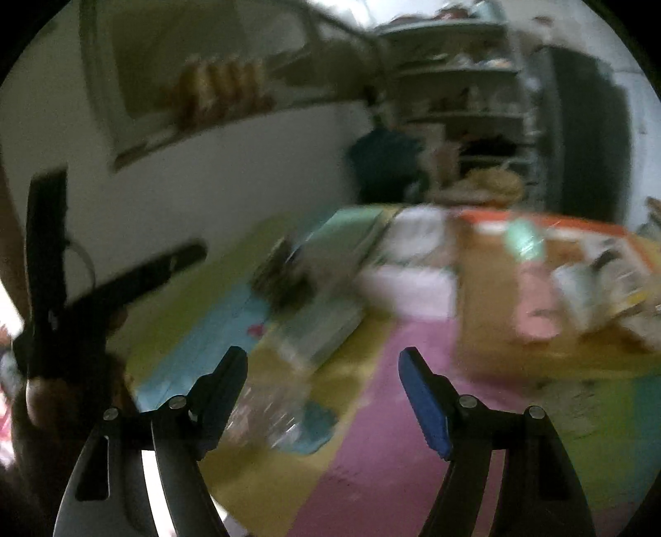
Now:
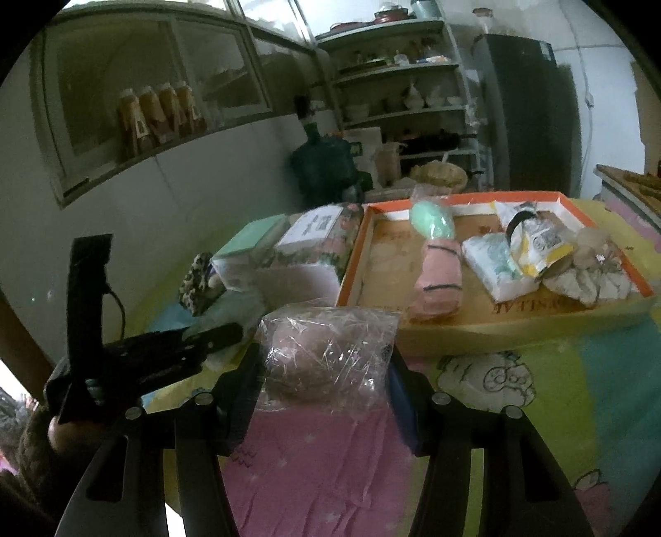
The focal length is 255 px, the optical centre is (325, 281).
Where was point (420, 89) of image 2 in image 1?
[480, 92]
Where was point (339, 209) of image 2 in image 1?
[438, 215]
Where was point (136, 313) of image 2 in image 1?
[187, 292]
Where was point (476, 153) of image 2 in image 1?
[532, 163]
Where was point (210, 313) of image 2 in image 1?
[302, 312]
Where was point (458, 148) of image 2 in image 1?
[515, 157]
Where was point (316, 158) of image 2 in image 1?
[380, 150]
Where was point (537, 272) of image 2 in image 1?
[616, 311]
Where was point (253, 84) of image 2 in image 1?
[316, 67]
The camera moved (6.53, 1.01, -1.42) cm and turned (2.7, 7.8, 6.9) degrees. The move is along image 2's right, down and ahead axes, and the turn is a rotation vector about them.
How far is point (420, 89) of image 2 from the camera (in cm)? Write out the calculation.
Same point in image 1: (480, 92)
Lens distortion: too large to triangulate
Depth: about 140.4 cm
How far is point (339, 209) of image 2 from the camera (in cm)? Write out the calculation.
Same point in image 1: (438, 215)
Lens distortion: too large to triangulate
Depth: about 28.9 cm
